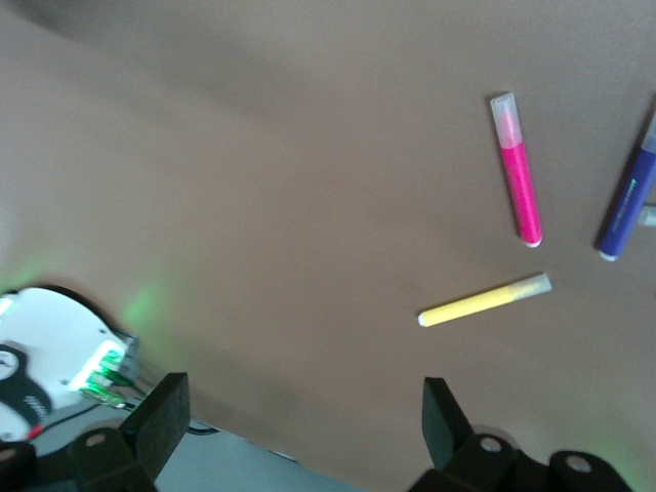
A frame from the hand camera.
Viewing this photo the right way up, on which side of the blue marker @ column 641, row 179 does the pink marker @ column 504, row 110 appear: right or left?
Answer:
left
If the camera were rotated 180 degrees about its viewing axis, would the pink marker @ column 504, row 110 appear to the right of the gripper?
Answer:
no
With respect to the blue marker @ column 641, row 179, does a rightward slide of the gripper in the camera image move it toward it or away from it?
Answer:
toward it
